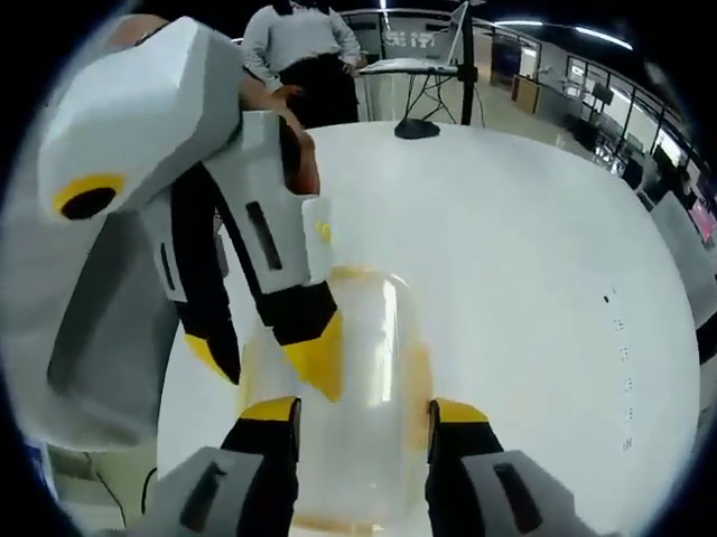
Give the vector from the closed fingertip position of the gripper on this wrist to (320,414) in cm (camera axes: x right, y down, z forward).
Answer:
(-4.6, 6.0, 5.8)

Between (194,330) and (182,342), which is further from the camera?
(182,342)

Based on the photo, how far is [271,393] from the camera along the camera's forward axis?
199 mm

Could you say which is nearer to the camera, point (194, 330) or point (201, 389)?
point (194, 330)

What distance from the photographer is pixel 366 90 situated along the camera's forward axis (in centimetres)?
127.1

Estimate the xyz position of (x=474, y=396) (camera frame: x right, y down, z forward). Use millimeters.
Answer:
(102, 100, 177)

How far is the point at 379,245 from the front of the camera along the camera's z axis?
10.78 inches

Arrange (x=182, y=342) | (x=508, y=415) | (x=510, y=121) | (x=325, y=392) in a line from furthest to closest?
(x=510, y=121), (x=182, y=342), (x=508, y=415), (x=325, y=392)

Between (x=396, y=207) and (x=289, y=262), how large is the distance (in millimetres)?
256

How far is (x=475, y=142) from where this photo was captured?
402mm

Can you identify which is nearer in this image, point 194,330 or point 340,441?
point 194,330

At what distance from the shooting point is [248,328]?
0.779 ft

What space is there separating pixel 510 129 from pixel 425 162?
293.7 centimetres

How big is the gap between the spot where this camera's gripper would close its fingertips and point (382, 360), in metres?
0.08

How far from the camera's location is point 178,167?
0.182ft

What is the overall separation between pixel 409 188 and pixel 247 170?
11.86 inches

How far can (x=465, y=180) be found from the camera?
327 mm

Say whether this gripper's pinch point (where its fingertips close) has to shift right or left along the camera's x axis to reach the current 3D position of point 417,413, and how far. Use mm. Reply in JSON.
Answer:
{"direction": "right", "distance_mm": 38}

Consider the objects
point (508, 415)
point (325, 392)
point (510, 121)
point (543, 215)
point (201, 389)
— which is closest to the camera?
point (325, 392)

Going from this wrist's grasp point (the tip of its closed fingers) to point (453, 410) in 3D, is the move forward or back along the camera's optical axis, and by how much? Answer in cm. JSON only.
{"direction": "back", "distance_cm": 3.8}

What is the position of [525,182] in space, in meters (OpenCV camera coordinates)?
(0.300, -0.186, 0.320)

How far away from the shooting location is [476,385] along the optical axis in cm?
18.2

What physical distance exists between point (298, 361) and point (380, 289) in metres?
0.16

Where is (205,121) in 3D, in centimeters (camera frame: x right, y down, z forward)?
(-4.4, -4.6, 4.3)

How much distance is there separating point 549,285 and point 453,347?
155 mm

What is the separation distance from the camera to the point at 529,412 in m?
0.16

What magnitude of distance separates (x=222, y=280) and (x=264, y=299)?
5.4 centimetres
